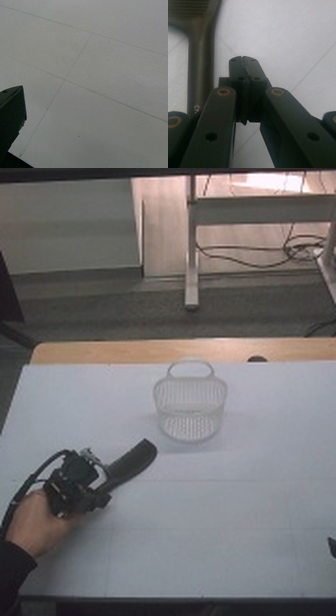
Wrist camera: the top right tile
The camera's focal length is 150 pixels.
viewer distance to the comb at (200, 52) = 10.4 cm
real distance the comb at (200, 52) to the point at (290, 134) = 8.0 cm
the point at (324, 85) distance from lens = 14.0 cm
